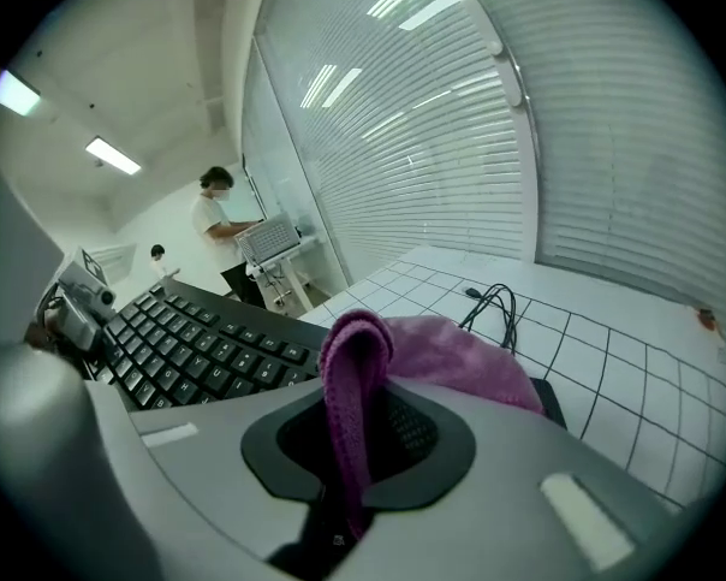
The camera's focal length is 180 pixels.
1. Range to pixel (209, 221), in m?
Roughly 1.166 meters.
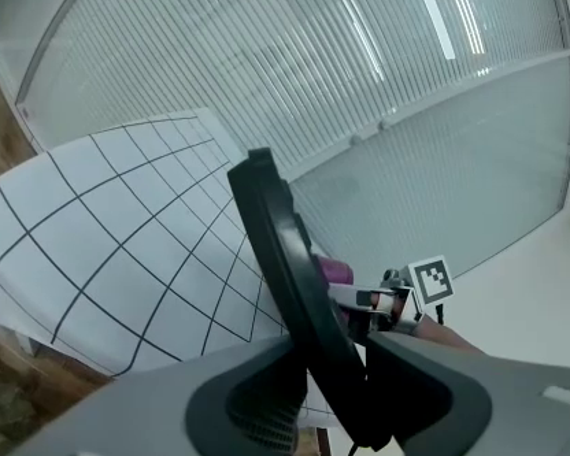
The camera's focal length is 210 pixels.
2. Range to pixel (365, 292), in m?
Roughly 0.239 meters.
